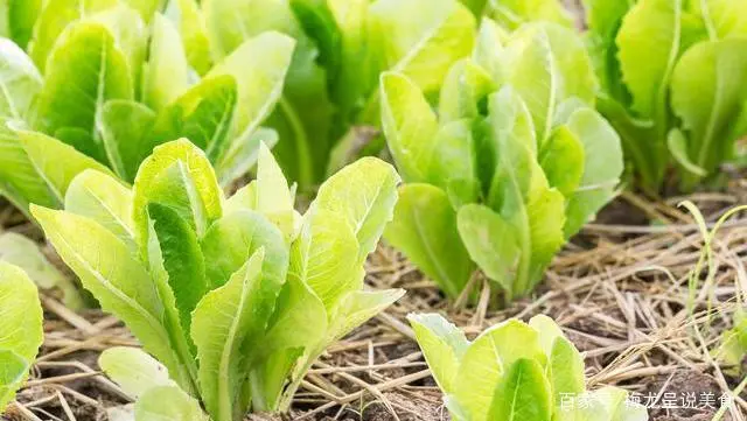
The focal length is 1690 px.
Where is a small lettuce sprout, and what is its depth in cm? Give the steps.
Location: (500, 159)
Edge pixels: (441, 287), (560, 26)
Apparent size = √((560 − 441)² + (287 − 26)²) = 287 px
Real size ≈ 19.4 cm
Depth = focal length × real size / apparent size = 1690 × 19.4 / 287 = 114.2 cm
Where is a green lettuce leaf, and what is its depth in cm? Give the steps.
Location: (113, 281)
Edge pixels: (39, 207), (188, 384)
Apparent size = √((188 − 39)² + (384 − 207)²) = 231 px
Real size ≈ 13.4 cm
Depth = focal length × real size / apparent size = 1690 × 13.4 / 231 = 98.0 cm
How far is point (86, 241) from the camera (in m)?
0.961
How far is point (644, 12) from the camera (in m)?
1.230
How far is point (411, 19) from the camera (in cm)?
125.9
